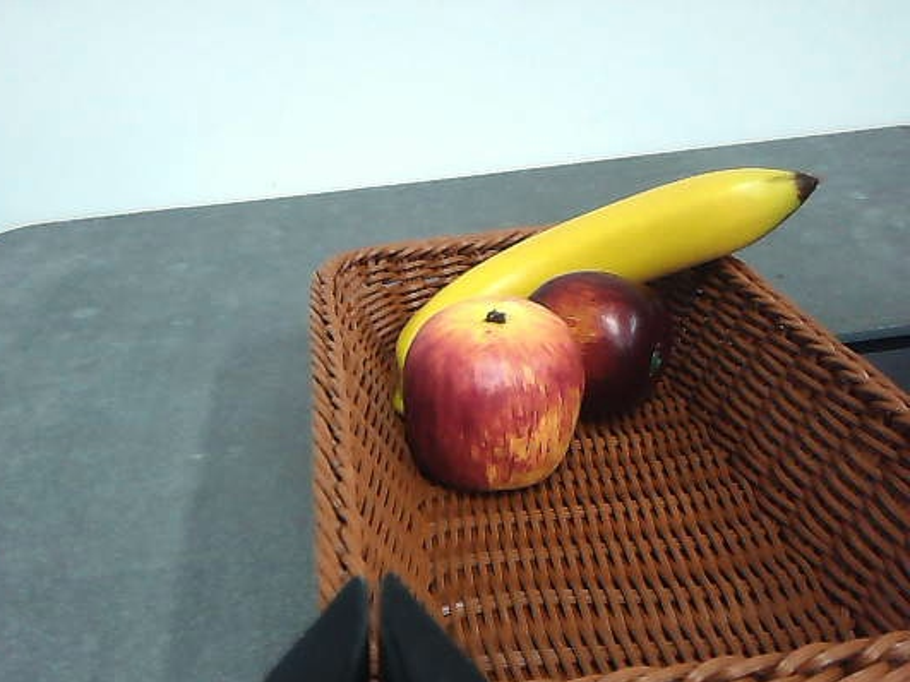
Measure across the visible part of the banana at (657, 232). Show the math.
True size ≈ 18.2 cm
Edges: (406, 322), (811, 178)
Size in pixels = √((811 - 406)² + (322 - 178)²) = 430 px
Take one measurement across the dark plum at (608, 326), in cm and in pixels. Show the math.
True size ≈ 5.5 cm
Edges: (582, 273), (639, 389)
Size in pixels = √((639 - 582)² + (389 - 273)²) = 129 px
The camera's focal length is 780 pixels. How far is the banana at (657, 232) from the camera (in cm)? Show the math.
Distance = focal length × true size / size in pixels = 780 × 18.2 / 430 = 33.0 cm
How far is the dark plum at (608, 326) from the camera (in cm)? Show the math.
Distance = focal length × true size / size in pixels = 780 × 5.5 / 129 = 33.3 cm
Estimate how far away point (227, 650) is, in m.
0.27
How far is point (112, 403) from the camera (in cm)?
41.4
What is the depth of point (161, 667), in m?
0.27
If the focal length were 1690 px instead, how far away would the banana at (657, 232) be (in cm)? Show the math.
Distance = focal length × true size / size in pixels = 1690 × 18.2 / 430 = 71.5 cm
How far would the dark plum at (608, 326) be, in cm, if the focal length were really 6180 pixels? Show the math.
Distance = focal length × true size / size in pixels = 6180 × 5.5 / 129 = 263.5 cm
